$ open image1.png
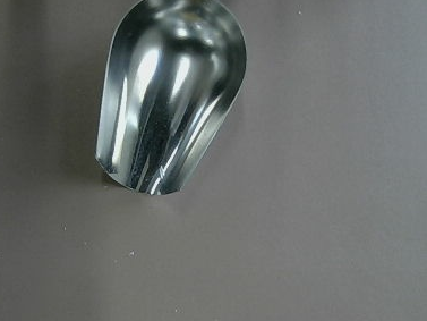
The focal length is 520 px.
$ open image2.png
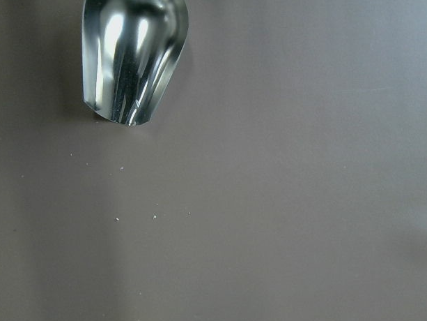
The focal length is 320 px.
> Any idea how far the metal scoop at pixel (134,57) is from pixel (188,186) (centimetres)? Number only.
14.3
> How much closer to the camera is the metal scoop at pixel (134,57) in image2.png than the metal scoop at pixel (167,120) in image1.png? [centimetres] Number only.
6.5
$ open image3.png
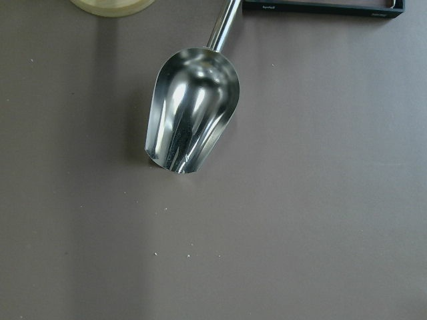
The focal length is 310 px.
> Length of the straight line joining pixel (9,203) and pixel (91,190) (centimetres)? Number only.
9.7
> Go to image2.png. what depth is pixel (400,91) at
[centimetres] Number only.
36.8
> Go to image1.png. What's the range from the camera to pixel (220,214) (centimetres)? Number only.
39.8
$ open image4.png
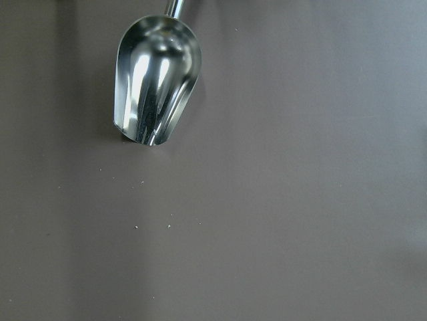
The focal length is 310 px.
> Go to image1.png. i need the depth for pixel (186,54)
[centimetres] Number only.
38.3
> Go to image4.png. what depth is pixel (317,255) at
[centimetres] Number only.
38.6
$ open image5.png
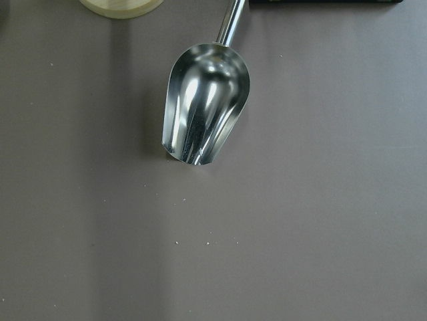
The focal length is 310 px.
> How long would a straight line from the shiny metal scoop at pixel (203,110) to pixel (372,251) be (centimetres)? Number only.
28.2
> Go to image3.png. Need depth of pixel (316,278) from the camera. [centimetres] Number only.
38.4
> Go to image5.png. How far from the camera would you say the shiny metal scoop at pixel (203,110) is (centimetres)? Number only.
38.0
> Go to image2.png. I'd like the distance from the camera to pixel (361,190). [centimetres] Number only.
37.2
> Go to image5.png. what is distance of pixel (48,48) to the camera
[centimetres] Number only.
40.4
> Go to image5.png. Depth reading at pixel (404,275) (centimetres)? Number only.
39.7
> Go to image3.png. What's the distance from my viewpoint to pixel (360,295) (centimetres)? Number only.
38.6
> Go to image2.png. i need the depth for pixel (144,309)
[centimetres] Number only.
35.8
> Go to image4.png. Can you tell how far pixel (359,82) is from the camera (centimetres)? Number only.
40.0
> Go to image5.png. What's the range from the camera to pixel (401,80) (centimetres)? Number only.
40.9
